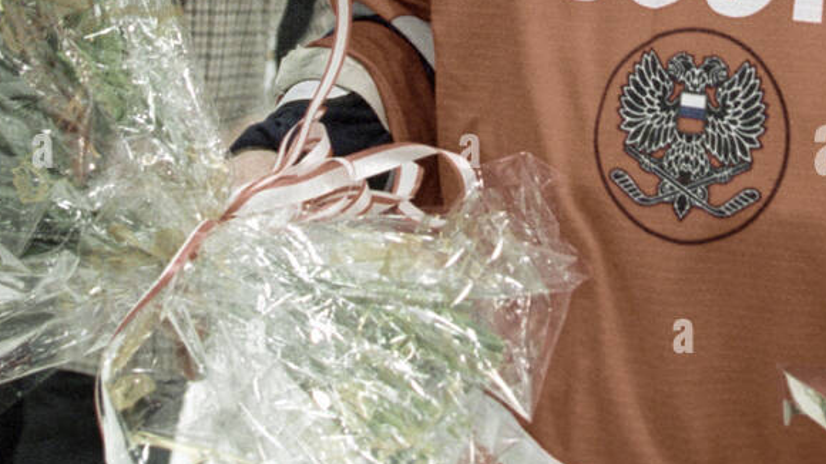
The cellophane flower wrap at (343, 330) is at a depth of 180 centimeters.
The z-distance from the camera to the red ribbon on bouquet at (305, 198) is 186 centimeters.
